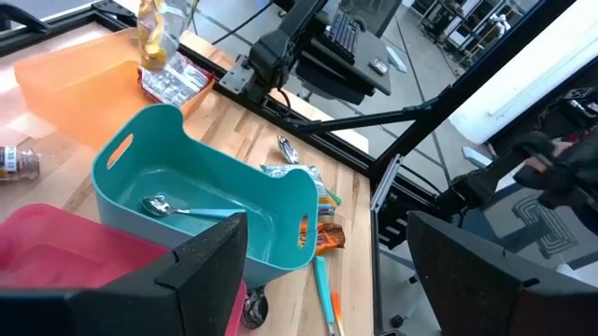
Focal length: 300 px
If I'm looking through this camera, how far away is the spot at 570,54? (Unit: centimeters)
The camera is 347.6 centimeters from the spot at 570,54.
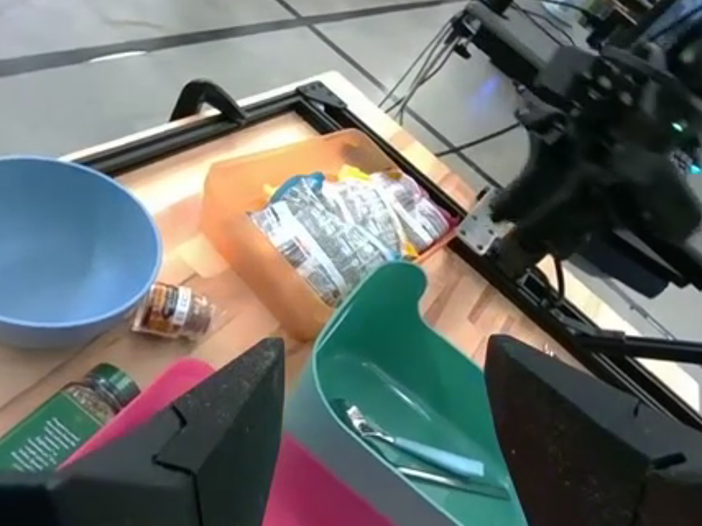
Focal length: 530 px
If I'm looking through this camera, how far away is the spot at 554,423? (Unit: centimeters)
The camera is 8.0 centimeters from the spot at 554,423.
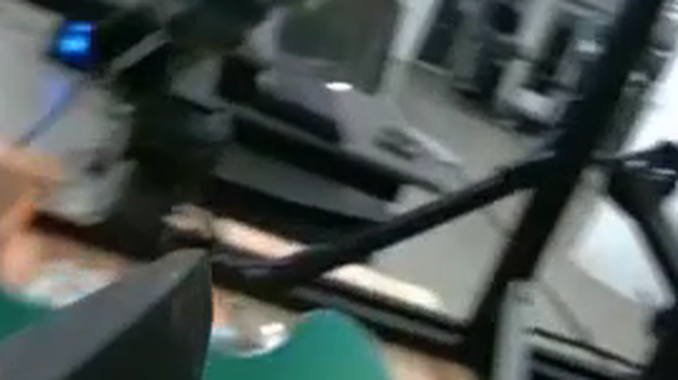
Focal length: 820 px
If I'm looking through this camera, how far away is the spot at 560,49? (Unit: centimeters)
The camera is 500.1 centimeters from the spot at 560,49.
